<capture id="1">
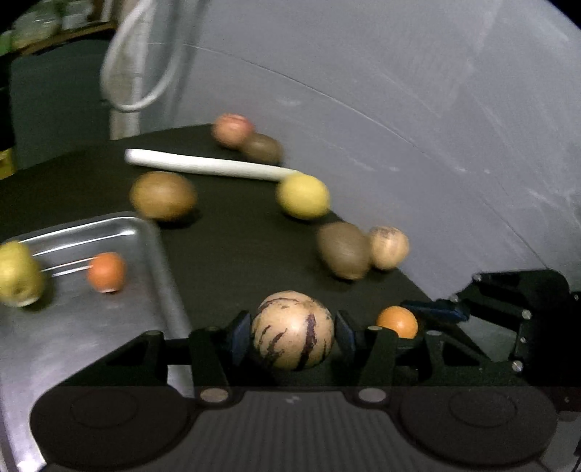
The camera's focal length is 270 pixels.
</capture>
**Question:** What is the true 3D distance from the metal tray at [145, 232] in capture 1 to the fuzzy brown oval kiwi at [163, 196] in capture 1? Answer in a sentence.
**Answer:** A string stretched from the metal tray at [145, 232] in capture 1 to the fuzzy brown oval kiwi at [163, 196] in capture 1 would measure 4 cm.

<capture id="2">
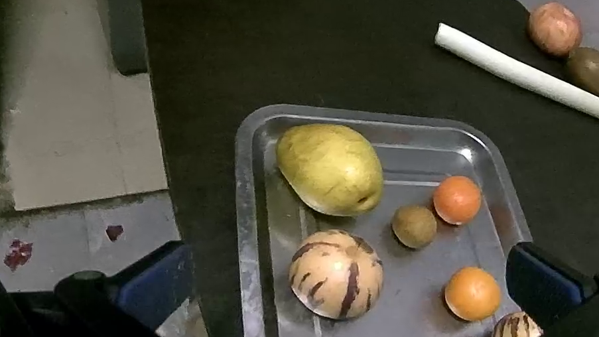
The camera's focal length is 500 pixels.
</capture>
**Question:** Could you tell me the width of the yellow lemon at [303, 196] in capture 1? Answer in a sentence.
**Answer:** The yellow lemon at [303, 196] in capture 1 is roughly 7 cm across.

